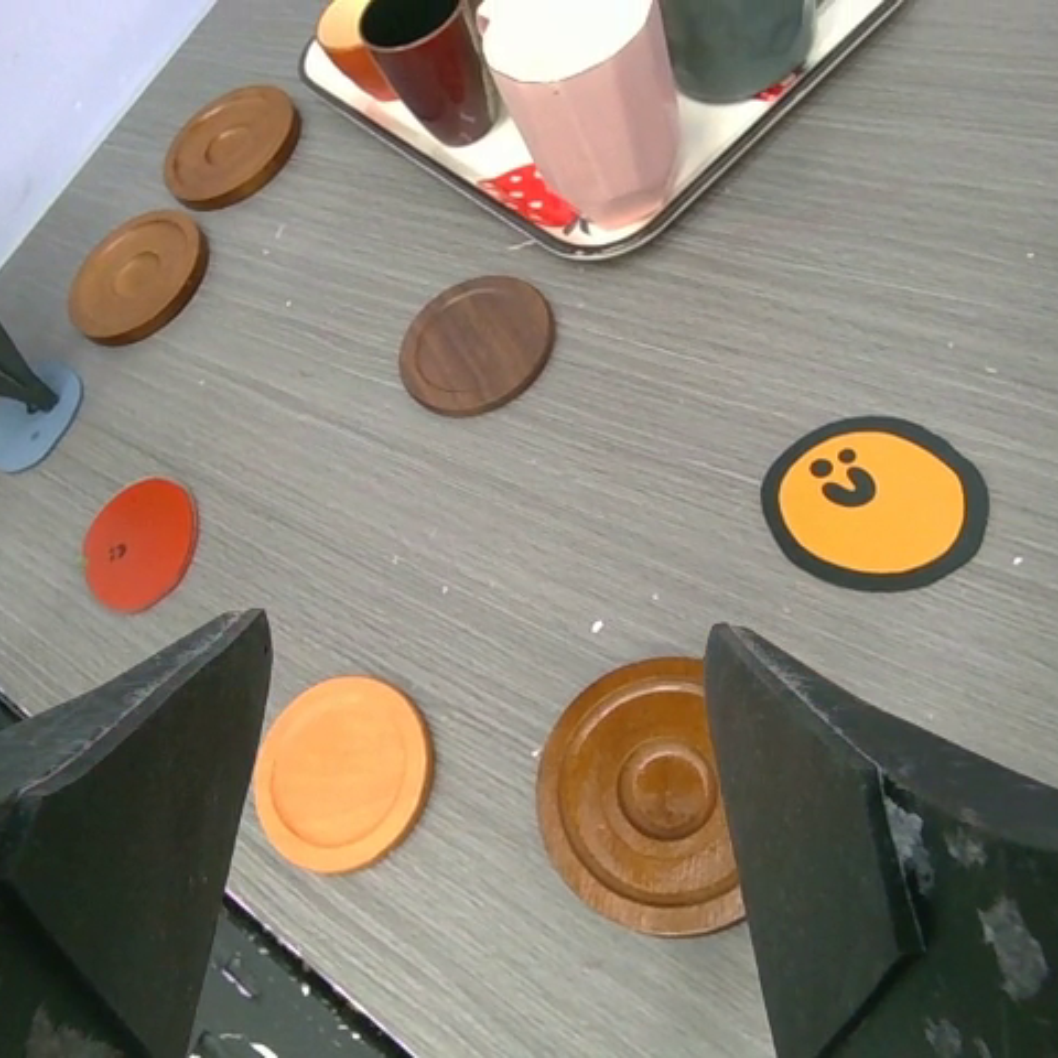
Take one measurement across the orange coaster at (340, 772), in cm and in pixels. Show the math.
Physical size: about 9.0 cm
Edge pixels: (342, 675), (342, 873)
Size in pixels = 873 - 675 = 198 px
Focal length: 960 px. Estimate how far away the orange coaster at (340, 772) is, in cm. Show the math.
Depth = focal length * physical size / size in pixels = 960 * 9.0 / 198 = 43.6 cm
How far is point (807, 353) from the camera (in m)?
0.452
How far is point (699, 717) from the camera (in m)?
0.388
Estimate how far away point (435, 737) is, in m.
0.435
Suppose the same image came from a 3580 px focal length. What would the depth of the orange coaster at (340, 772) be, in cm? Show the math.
Depth = focal length * physical size / size in pixels = 3580 * 9.0 / 198 = 162.7 cm
